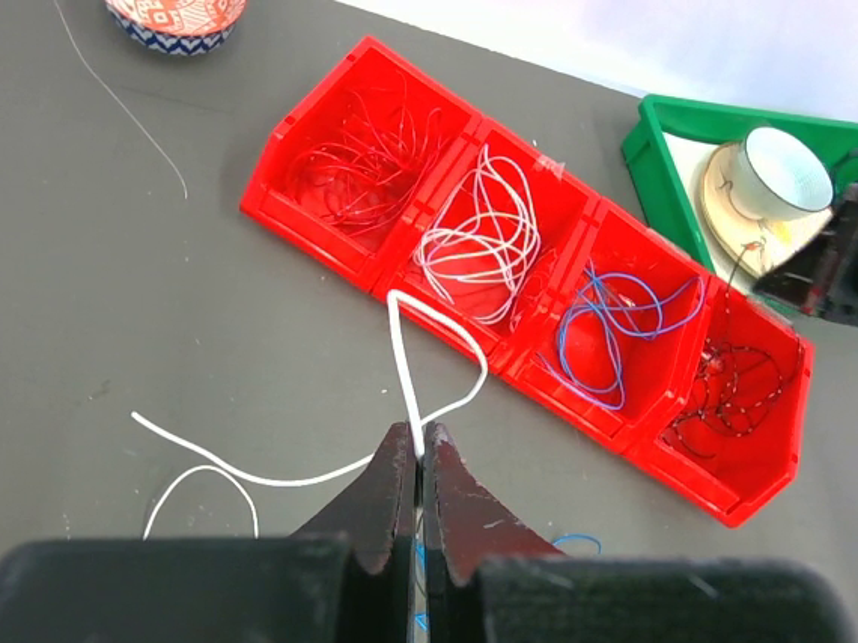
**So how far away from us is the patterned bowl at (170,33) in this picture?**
~45.5 centimeters

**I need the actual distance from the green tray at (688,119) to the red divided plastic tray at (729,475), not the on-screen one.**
~39.7 centimeters

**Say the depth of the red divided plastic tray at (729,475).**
~49.6 centimeters

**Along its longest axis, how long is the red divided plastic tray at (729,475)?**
~47.5 centimeters

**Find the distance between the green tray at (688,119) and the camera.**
~64.7 centimeters

